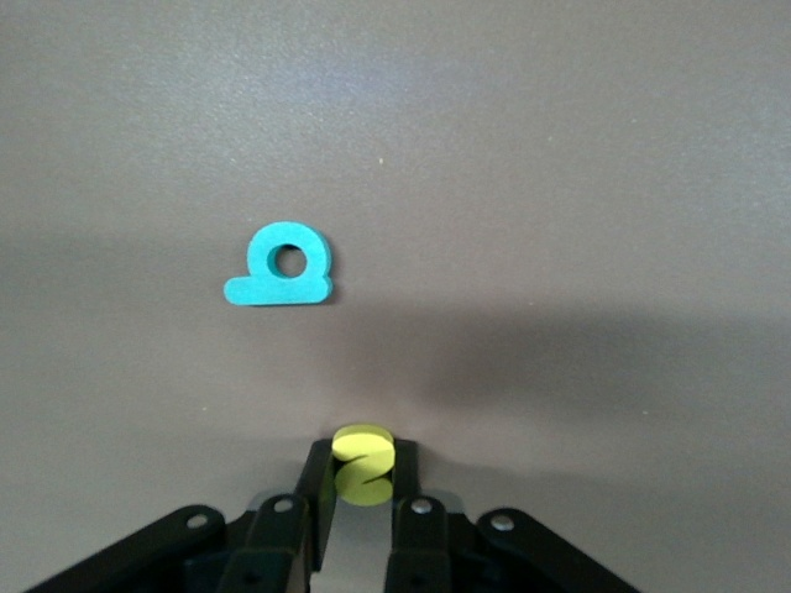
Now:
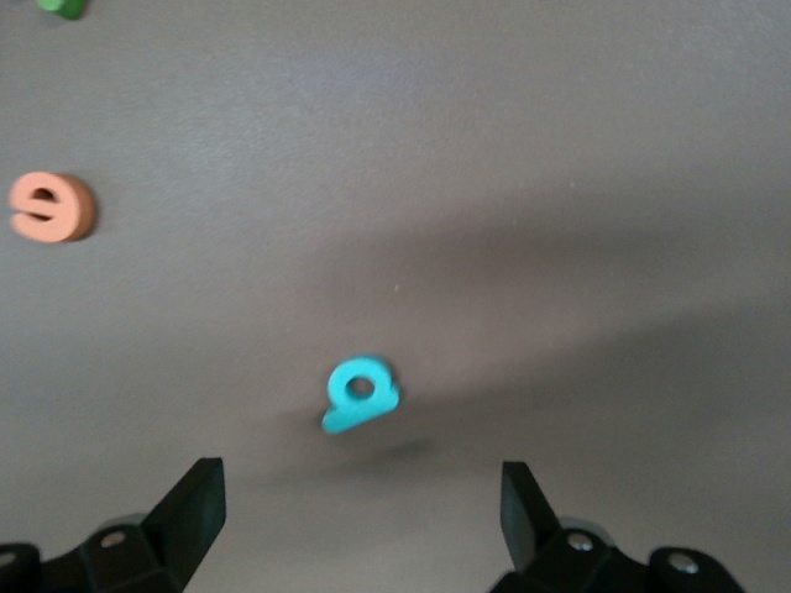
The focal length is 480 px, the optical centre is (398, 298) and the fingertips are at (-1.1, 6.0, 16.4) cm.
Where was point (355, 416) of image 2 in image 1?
[268, 293]
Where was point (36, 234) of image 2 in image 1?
out of view
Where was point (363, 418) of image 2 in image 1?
[278, 299]
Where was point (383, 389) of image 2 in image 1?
[315, 273]
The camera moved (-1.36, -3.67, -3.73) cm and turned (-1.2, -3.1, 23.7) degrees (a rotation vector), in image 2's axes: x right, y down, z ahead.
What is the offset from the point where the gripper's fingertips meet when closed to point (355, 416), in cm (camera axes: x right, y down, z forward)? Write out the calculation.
Match in image 1: (268, 293)
Lens distortion: small
Without the rotation = (268, 293) rotated by (1.2, 3.1, -23.7) degrees = (302, 330)
Parallax in y = 330 − 416 = -86 px
Pixels from centre = 330 − 298 = 32 px
Depth = (focal length × move down − pixels from centre × move ahead) ÷ parallax = (480 × (-3.67) − 32 × (-3.73)) ÷ (-86) = (-1761.6 − (-119.36)) ÷ (-86) = -1642.24 ÷ (-86) = 19.1 cm
Right of the camera = (x − centre x) × depth ÷ focal length = (355 − 398) × 19.1 ÷ 480 = -1.7 cm
Down from the camera = (y − centre y) × depth ÷ focal length = (416 − 298) × 19.1 ÷ 480 = 4.7 cm
From the fingertips = (right, down, depth) − fingertips = (-1.7, 4.7, 19.1) − (-1.1, 6.0, 16.4) = (-0.6, -1.3, 2.7) cm
Between the fingers? no
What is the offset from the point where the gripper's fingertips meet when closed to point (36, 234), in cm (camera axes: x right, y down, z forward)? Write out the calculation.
Match in image 1: out of view, so can't triangulate
Depth by eye ≈ 17.8 cm
Right of the camera ≈ -13.6 cm
Down from the camera ≈ -2.4 cm
From the fingertips = (right, down, depth) − fingertips = (-13.6, -2.4, 17.8) − (-1.1, 6.0, 16.4) = (-12.5, -8.4, 1.4) cm
Between the fingers? no
